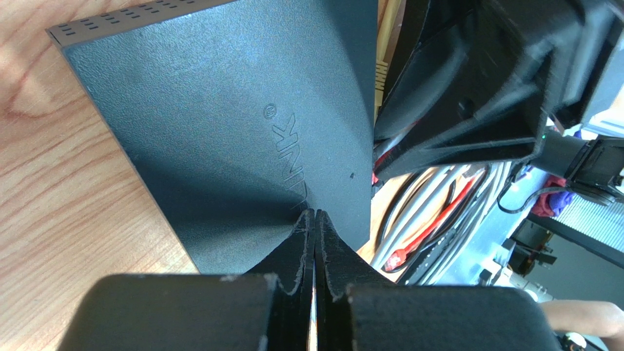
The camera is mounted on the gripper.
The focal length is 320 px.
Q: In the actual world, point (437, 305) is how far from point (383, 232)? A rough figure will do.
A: About 25 centimetres.
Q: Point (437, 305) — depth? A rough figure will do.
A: Around 3 centimetres.
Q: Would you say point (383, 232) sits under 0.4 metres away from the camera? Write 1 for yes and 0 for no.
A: 1
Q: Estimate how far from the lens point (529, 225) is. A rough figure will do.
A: Point (529, 225) sits about 483 centimetres away.
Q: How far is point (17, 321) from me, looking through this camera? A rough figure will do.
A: Roughly 11 centimetres from the viewpoint.
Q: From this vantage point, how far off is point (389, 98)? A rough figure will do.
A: Approximately 16 centimetres.
